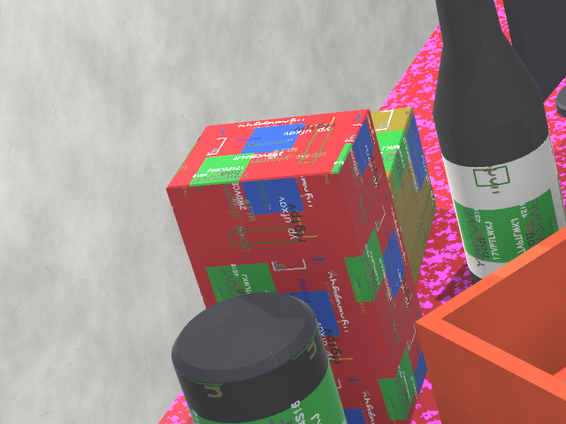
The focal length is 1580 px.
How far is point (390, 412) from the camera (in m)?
0.856
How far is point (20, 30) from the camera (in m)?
1.181
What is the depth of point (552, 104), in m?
1.146
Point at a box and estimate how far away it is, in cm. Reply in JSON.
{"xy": [310, 245], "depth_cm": 81.2}
